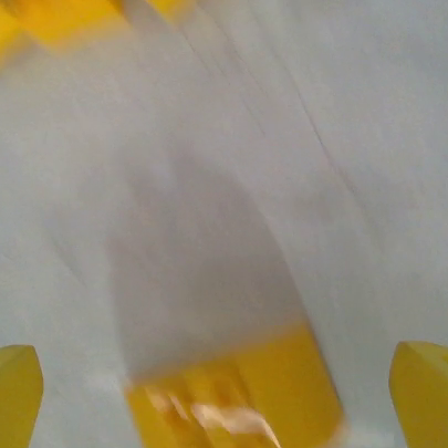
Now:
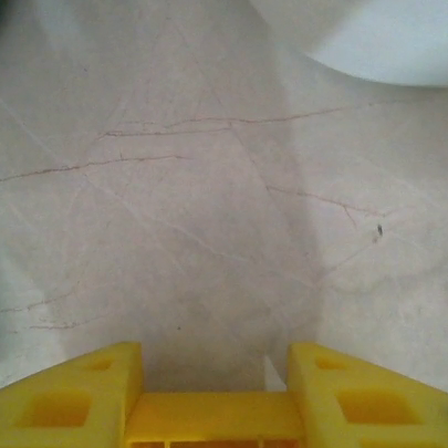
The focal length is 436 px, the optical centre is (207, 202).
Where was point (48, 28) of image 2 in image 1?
out of view
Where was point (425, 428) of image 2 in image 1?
on the gripper
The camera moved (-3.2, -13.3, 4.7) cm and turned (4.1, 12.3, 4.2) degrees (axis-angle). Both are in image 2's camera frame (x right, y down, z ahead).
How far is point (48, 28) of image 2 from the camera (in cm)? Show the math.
In image 1: out of view, so can't triangulate
Depth ≈ 10.5 cm
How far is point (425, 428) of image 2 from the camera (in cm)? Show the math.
In image 1: it moves with the camera, so can't triangulate
Depth ≈ 5.8 cm
